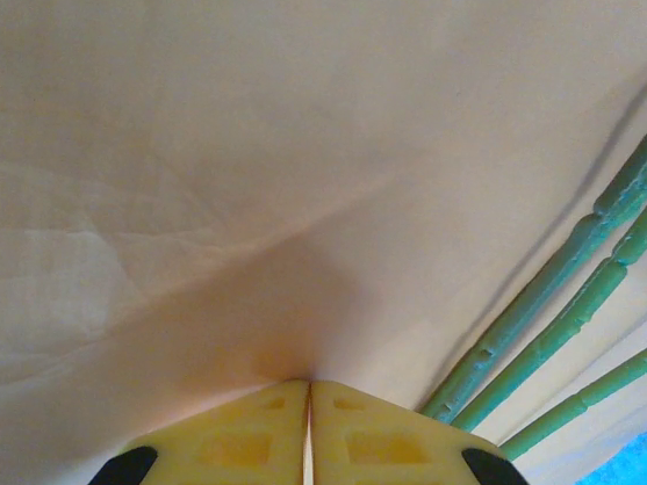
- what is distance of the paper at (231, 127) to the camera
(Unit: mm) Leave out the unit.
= 53
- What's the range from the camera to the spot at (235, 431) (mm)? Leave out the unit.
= 71
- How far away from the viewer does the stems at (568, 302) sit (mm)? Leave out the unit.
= 126
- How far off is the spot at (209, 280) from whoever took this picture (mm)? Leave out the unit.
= 66
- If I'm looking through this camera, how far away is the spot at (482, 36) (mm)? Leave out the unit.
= 62
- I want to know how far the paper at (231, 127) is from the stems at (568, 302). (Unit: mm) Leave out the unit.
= 111
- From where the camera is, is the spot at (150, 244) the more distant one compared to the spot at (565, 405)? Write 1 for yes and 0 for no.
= 0
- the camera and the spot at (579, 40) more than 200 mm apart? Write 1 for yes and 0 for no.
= 0
